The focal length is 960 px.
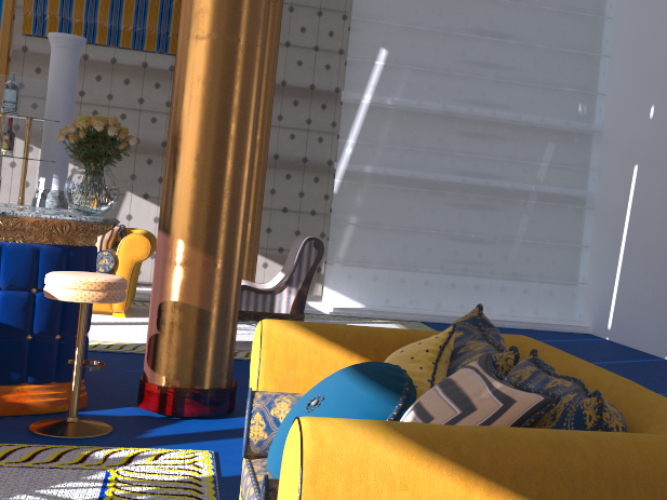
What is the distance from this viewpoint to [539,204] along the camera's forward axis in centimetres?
1214

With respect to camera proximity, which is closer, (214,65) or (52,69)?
(214,65)

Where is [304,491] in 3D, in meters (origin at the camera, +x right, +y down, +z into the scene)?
(-0.05, 0.42, 1.68)

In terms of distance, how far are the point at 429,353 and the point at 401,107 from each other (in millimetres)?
9245

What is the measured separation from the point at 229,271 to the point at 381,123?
6603 millimetres

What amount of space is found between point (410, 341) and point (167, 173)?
261 centimetres

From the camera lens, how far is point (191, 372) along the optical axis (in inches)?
214

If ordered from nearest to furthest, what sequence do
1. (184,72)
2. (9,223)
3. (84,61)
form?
(9,223) → (184,72) → (84,61)

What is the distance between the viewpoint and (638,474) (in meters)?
1.78

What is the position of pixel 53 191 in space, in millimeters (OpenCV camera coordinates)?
(-1798, -381, 6401)

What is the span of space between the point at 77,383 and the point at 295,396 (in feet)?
7.41

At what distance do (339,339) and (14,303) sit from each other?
2516 millimetres

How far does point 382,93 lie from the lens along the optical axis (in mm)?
11757

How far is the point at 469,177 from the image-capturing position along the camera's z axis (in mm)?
11976

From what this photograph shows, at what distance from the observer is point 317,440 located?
1737 millimetres

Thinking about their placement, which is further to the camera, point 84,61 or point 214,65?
point 84,61

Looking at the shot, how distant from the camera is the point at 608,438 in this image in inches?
72.9

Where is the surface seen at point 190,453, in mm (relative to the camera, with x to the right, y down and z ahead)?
(-672, 966, 4699)

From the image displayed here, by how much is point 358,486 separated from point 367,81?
33.9 ft

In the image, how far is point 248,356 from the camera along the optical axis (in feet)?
25.4

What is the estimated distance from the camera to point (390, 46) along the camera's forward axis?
11.7m

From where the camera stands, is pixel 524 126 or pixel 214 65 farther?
pixel 524 126

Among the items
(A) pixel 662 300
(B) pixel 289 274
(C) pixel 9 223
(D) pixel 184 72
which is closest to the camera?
(C) pixel 9 223
